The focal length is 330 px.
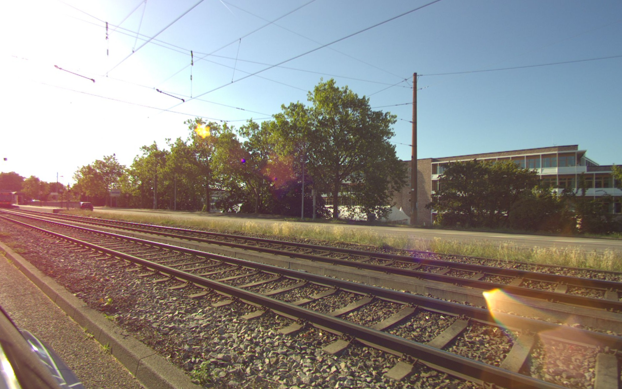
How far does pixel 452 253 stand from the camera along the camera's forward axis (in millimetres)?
8717

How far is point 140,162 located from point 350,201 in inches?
1558

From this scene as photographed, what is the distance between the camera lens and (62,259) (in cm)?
773

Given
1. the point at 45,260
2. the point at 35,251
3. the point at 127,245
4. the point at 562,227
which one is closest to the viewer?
the point at 45,260

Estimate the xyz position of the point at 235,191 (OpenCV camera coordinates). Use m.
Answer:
(-11.82, -0.38, 51.21)

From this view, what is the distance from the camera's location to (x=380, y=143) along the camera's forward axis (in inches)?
1221

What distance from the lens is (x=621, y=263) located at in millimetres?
7081

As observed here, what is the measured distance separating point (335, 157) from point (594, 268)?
2451 cm

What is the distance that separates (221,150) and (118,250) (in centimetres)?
3232

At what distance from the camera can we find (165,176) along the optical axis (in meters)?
57.1

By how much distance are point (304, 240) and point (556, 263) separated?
7.21 metres

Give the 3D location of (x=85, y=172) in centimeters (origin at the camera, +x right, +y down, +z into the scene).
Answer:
(-5448, -519, 7829)

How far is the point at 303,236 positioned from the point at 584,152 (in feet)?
246

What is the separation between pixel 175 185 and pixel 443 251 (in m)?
55.9

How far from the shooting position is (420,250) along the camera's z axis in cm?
936

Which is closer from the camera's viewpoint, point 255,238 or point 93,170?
point 255,238

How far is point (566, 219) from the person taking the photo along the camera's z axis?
69.3 feet

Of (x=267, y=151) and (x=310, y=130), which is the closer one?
(x=310, y=130)

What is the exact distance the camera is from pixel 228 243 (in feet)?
33.6

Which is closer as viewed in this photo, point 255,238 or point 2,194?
point 255,238

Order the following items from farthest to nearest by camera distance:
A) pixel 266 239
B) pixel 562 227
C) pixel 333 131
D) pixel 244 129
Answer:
pixel 244 129 > pixel 333 131 > pixel 562 227 > pixel 266 239

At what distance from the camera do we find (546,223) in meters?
20.8

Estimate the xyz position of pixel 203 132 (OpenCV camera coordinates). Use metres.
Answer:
(-15.93, -8.92, 48.30)
